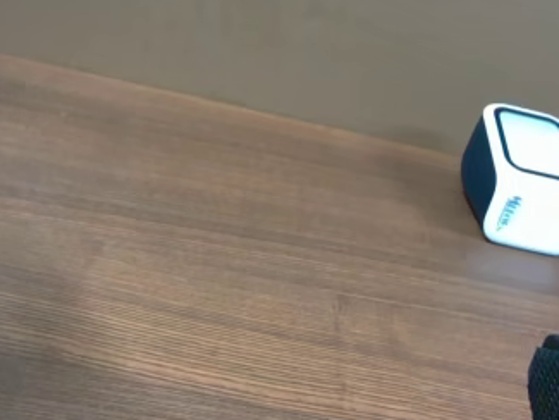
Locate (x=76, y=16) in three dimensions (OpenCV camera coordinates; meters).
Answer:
(-0.214, -0.203, 0.562)

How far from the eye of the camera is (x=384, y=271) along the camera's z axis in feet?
1.39

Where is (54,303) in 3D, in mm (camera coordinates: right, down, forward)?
(-130, 54, 319)

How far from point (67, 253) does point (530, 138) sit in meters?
0.41

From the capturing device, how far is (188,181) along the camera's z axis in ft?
1.51

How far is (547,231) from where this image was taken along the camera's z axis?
487 millimetres

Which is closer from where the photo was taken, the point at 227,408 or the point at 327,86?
the point at 227,408

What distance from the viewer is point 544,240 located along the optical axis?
0.49m

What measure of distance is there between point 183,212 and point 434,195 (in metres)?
0.25

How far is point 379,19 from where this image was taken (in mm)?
562

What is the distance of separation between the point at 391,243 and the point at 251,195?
119 mm

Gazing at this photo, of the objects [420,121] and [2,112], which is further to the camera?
[420,121]

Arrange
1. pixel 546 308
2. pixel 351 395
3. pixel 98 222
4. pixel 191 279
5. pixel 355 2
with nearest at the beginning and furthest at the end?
pixel 351 395, pixel 191 279, pixel 98 222, pixel 546 308, pixel 355 2

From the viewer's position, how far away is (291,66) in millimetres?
591

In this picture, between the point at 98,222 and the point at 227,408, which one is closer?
the point at 227,408

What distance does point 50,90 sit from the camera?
53.5 centimetres

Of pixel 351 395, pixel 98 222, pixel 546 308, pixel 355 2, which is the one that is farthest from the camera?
pixel 355 2

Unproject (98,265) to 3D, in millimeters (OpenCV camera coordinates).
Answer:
(-115, 35, 353)

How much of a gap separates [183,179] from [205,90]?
0.18 metres

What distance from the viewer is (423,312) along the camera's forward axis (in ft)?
1.30

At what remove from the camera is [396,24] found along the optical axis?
566mm

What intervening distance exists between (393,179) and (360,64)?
13.3 centimetres

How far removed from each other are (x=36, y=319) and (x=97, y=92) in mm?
313
